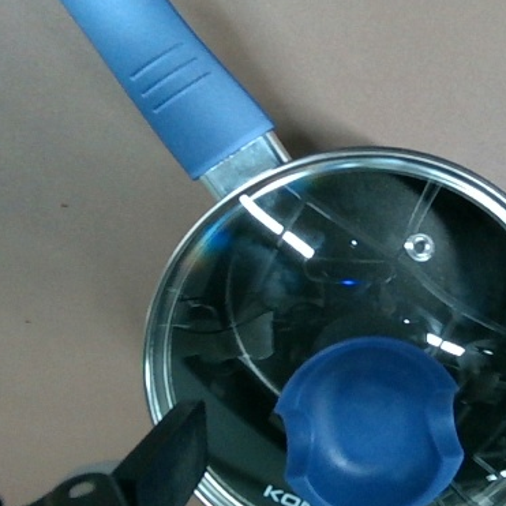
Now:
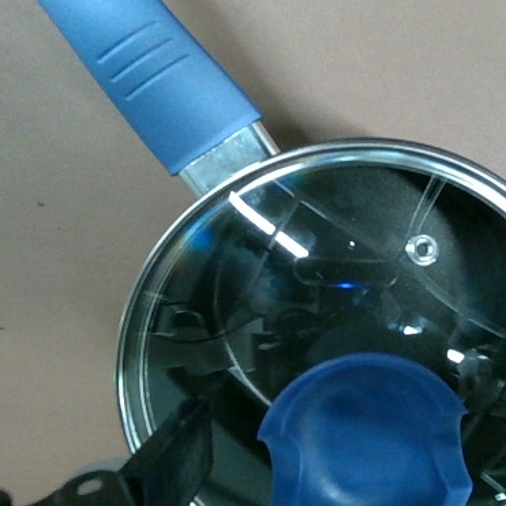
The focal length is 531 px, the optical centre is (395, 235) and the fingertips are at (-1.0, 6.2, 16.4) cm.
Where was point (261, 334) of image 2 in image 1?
[276, 321]
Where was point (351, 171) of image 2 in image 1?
[354, 176]
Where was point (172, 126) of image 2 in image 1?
[195, 135]
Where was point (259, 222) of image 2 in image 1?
[269, 223]
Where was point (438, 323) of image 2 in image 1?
[434, 316]
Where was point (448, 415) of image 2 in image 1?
[442, 391]
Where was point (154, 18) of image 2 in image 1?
[181, 40]
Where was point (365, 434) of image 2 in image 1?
[369, 410]
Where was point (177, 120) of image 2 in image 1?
[200, 131]
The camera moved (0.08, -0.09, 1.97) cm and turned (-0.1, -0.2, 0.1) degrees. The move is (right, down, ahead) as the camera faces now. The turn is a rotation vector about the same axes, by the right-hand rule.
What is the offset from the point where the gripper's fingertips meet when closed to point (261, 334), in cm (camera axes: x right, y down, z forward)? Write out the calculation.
Same point in image 1: (276, 321)
Lens distortion: small, but there's too little parallax to triangulate reliably
Depth ≈ 19.7 cm
Right of the camera = (x - centre x) × depth / focal length = (261 - 395) × 19.7 / 531 = -5.0 cm
Down from the camera = (y - centre y) × depth / focal length = (334 - 235) × 19.7 / 531 = 3.7 cm
From the fingertips = (right, down, depth) - fingertips = (-5.0, 3.7, 19.7) - (-1.0, 6.2, 16.4) = (-4.0, -2.5, 3.3) cm
If I closed now, would that point be between the fingertips? no
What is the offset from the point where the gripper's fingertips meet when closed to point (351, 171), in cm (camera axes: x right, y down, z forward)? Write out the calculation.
Same point in image 1: (354, 176)
Lens distortion: small
Corrected for the turn = (354, 176) rotated by (0.1, 0.2, -0.1) degrees = (356, 175)
Shift in x = 356 - 351 = 5 px, too small to triangulate
Depth ≈ 18.4 cm
Right of the camera = (x - centre x) × depth / focal length = (351 - 395) × 18.4 / 531 = -1.5 cm
Down from the camera = (y - centre y) × depth / focal length = (171 - 235) × 18.4 / 531 = -2.2 cm
From the fingertips = (right, down, depth) - fingertips = (-1.5, -2.2, 18.4) - (-1.0, 6.2, 16.4) = (-0.5, -8.4, 2.0) cm
If I closed now, would that point be between the fingertips? no
